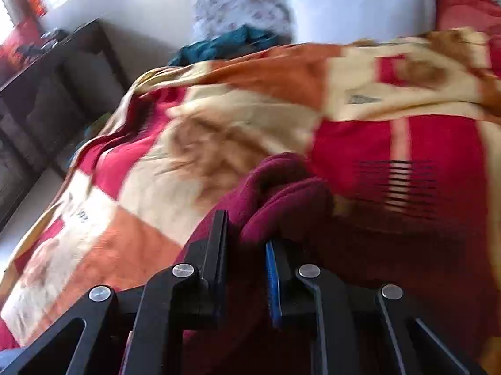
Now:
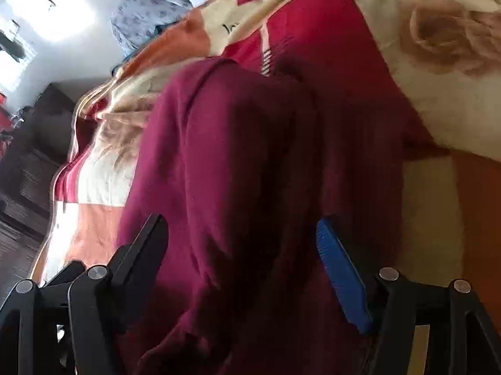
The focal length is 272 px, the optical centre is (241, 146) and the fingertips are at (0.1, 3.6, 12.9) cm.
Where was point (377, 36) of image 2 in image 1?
[492, 204]
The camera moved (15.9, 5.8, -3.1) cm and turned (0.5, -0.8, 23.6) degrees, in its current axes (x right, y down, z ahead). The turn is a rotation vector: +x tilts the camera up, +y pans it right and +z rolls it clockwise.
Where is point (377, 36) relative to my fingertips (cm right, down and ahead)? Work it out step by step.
Match in image 1: (492, 204)
Lens distortion: too large to triangulate
Depth by eye ≈ 23.4 cm
Right of the camera ≈ 13.8 cm
Down from the camera ≈ -11.2 cm
Offset = (right, down, depth) − fingertips = (13.8, -11.2, 23.4) − (0.1, 3.6, 12.9) = (13.7, -14.8, 10.5) cm
Would the fingertips close on that exact spot? no
